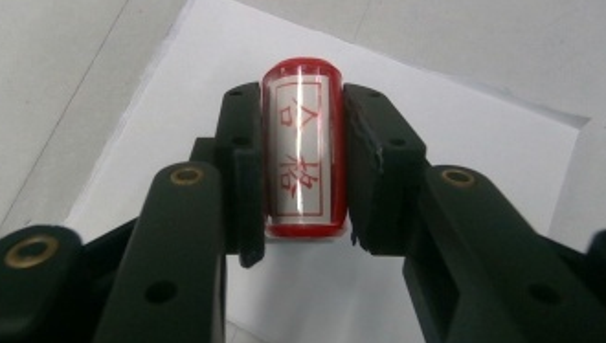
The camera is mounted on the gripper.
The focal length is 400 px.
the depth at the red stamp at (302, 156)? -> 0.103 m
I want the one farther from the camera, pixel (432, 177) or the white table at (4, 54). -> The white table at (4, 54)
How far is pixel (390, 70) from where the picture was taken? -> 0.150 m
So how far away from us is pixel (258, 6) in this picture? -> 0.154 m
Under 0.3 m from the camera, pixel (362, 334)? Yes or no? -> Yes
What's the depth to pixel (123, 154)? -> 0.139 m
